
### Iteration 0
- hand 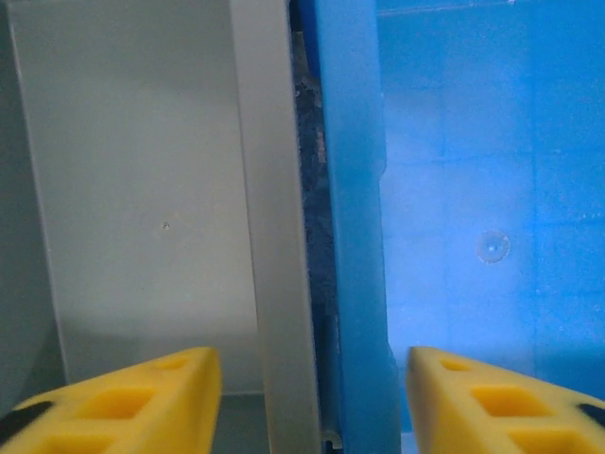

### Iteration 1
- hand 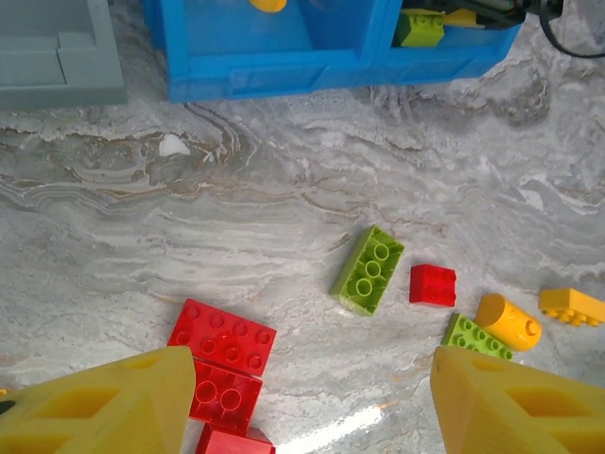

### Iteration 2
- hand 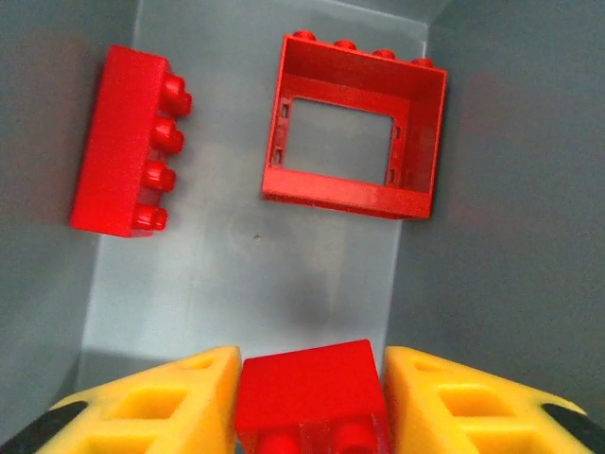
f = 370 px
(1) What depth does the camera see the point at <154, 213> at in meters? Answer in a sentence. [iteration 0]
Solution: That's 0.19 metres.
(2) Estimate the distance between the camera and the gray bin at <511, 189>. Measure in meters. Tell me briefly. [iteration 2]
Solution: Roughly 0.10 metres from the viewpoint.
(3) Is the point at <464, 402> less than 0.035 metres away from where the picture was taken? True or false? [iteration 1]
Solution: False.
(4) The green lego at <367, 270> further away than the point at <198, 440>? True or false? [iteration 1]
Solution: True.
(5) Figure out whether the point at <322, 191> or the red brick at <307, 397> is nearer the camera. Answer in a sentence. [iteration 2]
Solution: The red brick at <307, 397> is in front.
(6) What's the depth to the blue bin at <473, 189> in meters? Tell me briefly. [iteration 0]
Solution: 0.18 metres from the camera.
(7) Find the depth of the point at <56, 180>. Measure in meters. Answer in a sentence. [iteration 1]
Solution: The depth is 0.24 metres.
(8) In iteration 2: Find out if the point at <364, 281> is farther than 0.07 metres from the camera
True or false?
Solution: True.
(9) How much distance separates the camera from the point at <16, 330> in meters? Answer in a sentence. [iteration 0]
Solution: It's about 0.19 metres away.
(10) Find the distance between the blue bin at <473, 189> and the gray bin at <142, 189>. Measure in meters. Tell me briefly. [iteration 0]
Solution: Roughly 0.16 metres in a straight line.
